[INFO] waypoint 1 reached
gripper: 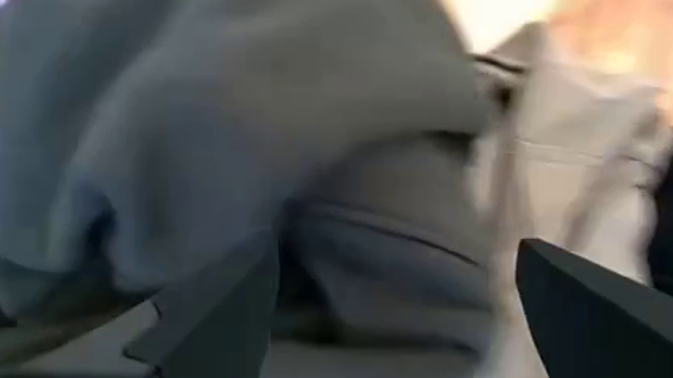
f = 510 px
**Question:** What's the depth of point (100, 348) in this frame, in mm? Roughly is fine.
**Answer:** 61 millimetres

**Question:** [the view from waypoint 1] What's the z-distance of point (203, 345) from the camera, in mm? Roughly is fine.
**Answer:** 71 millimetres

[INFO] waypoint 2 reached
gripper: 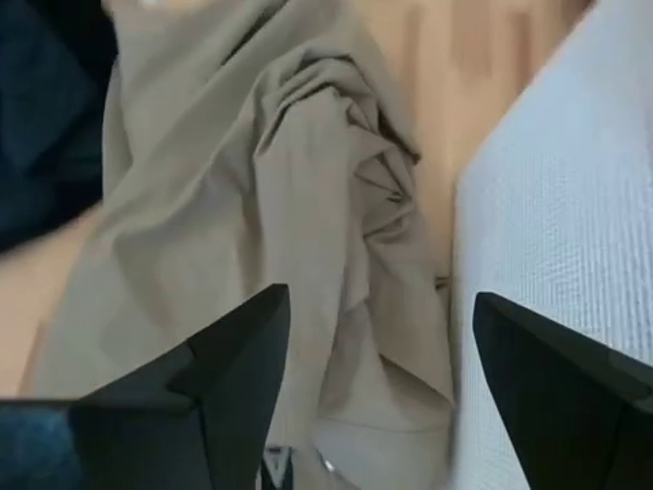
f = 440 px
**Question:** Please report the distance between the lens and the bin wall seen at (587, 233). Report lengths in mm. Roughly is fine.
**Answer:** 182 millimetres

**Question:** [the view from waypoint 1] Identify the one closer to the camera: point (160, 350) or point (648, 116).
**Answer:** point (160, 350)

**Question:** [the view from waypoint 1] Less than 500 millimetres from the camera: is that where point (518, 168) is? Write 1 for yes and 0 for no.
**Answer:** 1

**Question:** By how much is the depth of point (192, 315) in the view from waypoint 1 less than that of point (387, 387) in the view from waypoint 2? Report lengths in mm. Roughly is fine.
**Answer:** 187 millimetres

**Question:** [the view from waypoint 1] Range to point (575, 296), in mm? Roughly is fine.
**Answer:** 82 millimetres

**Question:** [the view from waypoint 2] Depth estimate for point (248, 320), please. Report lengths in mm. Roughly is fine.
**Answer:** 85 millimetres

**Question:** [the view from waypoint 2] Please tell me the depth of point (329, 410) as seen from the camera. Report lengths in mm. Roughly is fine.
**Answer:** 245 millimetres

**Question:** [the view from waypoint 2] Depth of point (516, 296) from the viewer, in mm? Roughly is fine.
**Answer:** 235 millimetres

